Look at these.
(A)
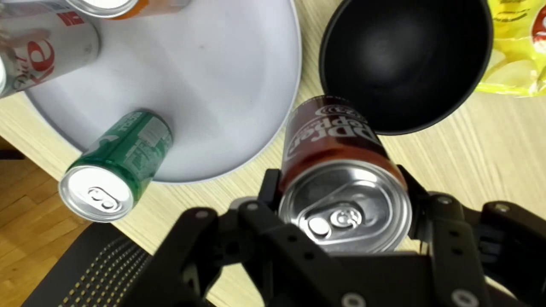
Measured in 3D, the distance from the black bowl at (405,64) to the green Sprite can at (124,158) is 0.248m.
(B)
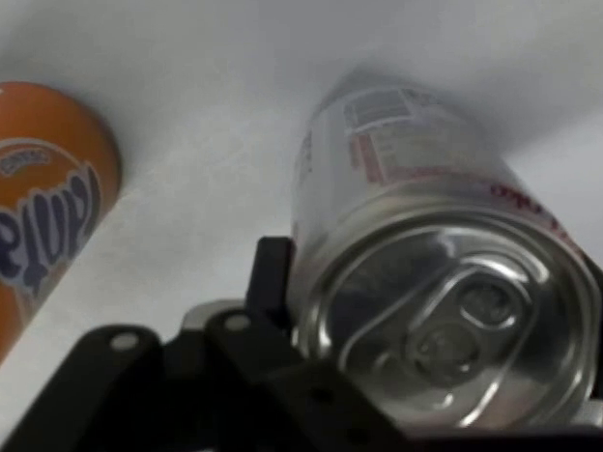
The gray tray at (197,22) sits 0.210m from the camera.
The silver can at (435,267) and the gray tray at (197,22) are 0.118m apart.
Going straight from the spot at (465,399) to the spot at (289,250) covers 0.048m.
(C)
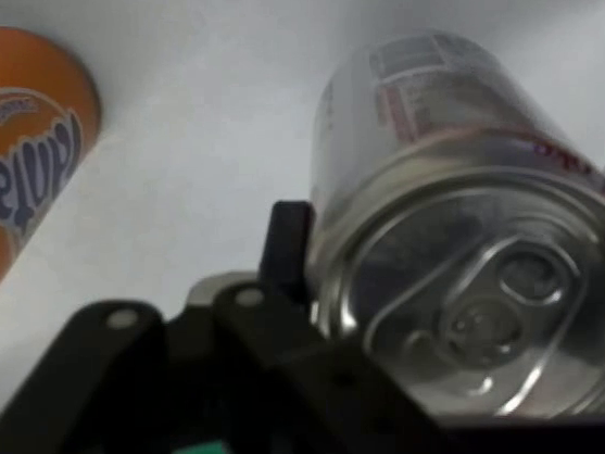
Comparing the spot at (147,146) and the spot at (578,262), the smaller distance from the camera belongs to the spot at (578,262).
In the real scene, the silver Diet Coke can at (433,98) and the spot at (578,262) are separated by 0.044m, point to point.
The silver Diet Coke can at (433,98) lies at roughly 0.158m from the camera.
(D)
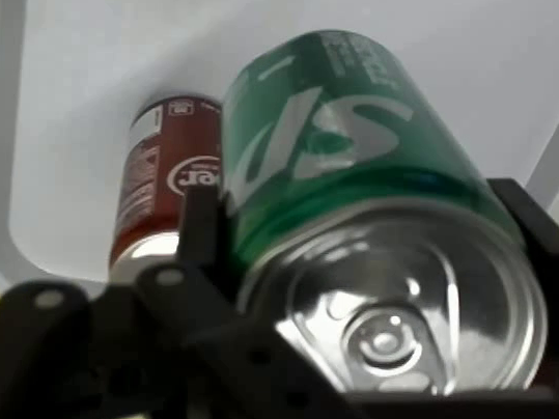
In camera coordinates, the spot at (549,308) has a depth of 0.140m.
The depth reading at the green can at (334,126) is 0.151m.
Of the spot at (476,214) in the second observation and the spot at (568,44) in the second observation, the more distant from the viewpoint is the spot at (568,44) in the second observation.
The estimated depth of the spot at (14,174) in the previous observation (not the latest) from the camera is 0.200m.
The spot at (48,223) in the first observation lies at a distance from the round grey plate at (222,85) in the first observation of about 1.488m.
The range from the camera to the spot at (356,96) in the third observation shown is 0.177m.
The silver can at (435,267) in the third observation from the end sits 0.133m from the camera.
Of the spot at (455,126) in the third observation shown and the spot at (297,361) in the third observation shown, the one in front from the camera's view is the spot at (297,361) in the third observation shown.
